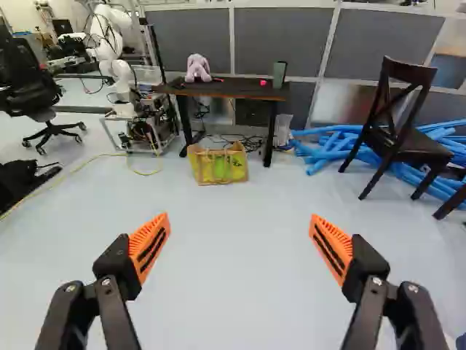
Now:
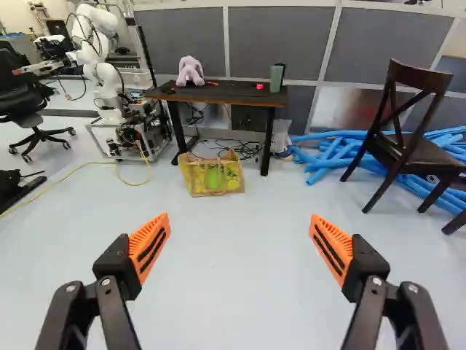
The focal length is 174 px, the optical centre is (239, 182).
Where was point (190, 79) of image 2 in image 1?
[198, 75]
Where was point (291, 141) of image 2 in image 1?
[292, 135]
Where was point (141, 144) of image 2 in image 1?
[152, 136]
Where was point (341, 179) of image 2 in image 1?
[339, 170]
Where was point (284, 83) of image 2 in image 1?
[286, 79]
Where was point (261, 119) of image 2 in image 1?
[264, 114]
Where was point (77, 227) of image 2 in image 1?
[95, 211]
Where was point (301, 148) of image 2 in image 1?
[302, 142]
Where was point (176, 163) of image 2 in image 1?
[184, 155]
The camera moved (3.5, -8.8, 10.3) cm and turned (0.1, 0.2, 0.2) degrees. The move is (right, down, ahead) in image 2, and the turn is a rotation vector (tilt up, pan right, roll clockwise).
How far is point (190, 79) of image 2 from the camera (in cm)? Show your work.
Same point in image 1: (198, 75)
Lens distortion: small
With the camera's turn undone = (198, 75) rotated by (-0.1, -0.2, -0.2) degrees = (197, 75)
Shift in x = 197 − 190 = 7 px, too small to triangulate
Estimated depth ≈ 150.6 cm
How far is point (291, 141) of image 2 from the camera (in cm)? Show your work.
Same point in image 1: (292, 135)
Lens distortion: small
With the camera's turn undone = (292, 135) rotated by (-0.1, -0.2, -0.2) degrees = (291, 135)
Shift in y = 135 − 141 = -6 px, too small to triangulate
Estimated depth ≈ 181.5 cm
